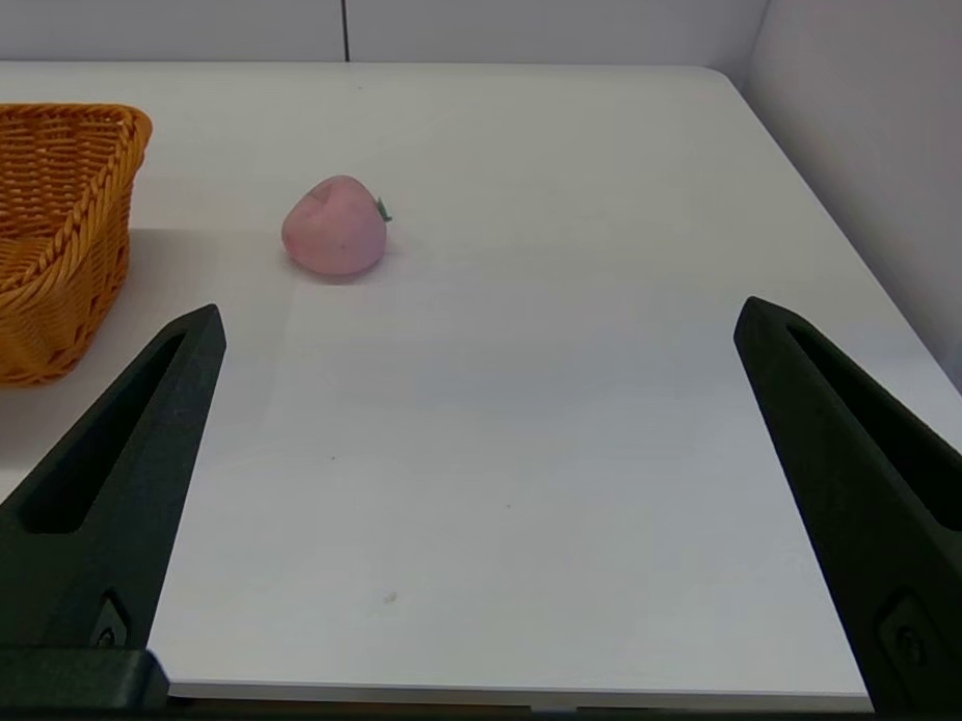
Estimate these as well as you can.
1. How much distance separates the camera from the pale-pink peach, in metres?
0.406
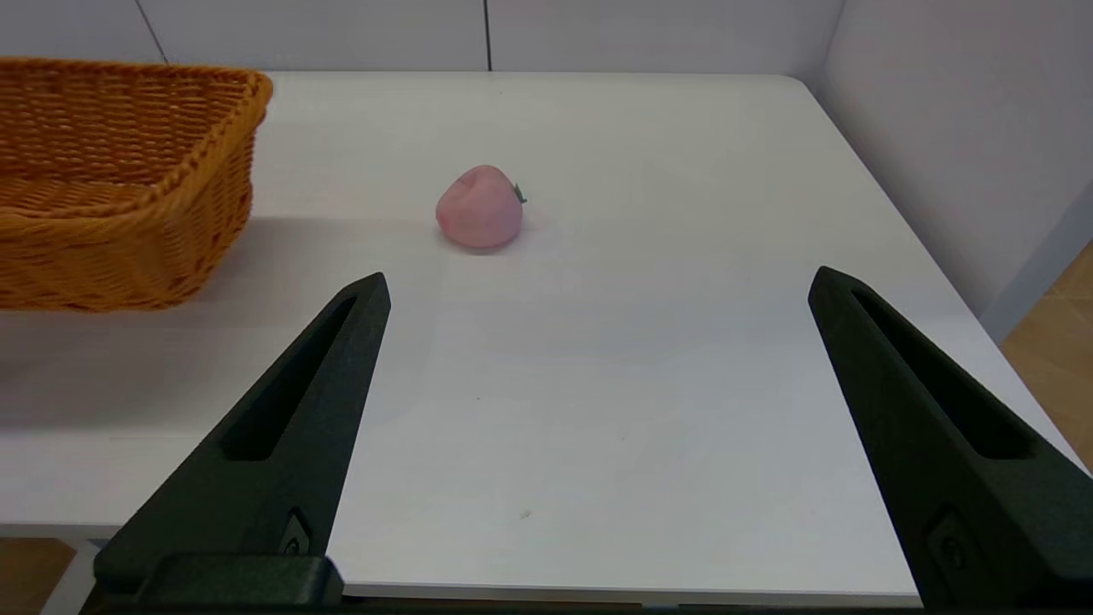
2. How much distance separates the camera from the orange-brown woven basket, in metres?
0.417
